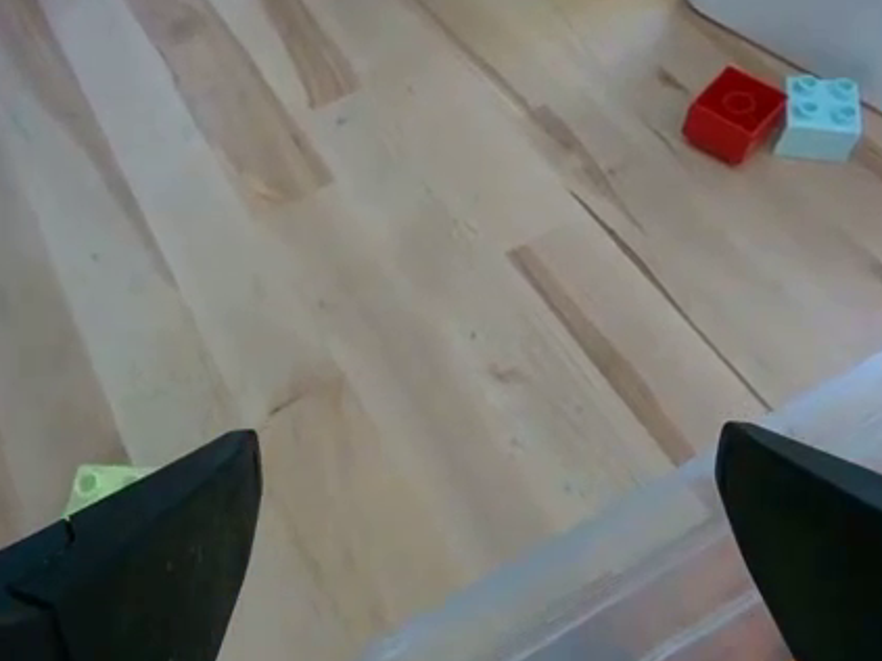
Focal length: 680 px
Operator: Determine the physical width of the light-blue brick seen at (820, 116). Report lengths in centimetres. Roughly is fine. Leave out the unit.
Robot: 3
Operator: Please report the distance between the lens and the light-blue brick seen at (820, 116). Report lengths in centimetres. Roughly is fine. Leave out the unit.
Robot: 30
Operator: If I drew a straight line from the light-blue brick seen at (820, 116) to the red brick seen at (736, 114), how long would it be? Report lengths in centimetres. Roughly is fine. Leave out the unit.
Robot: 4
Operator: Please tell me the depth of the red brick seen at (736, 114) as seen from the camera. Report lengths in centimetres. Roughly is fine. Leave out the unit.
Robot: 30
